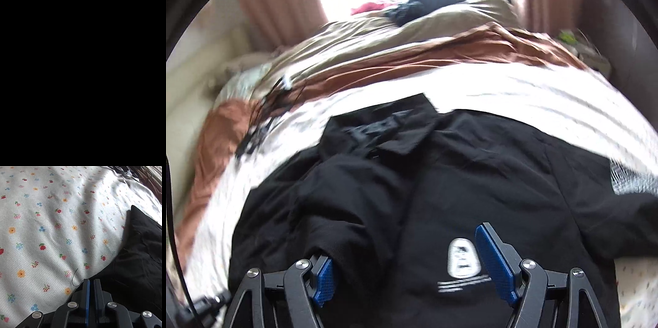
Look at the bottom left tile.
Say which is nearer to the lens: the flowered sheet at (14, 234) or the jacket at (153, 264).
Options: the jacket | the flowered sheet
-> the flowered sheet
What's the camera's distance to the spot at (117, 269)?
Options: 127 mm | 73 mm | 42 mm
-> 127 mm
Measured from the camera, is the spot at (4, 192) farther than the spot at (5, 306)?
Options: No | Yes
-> Yes
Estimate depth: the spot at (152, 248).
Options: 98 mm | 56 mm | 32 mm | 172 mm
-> 172 mm
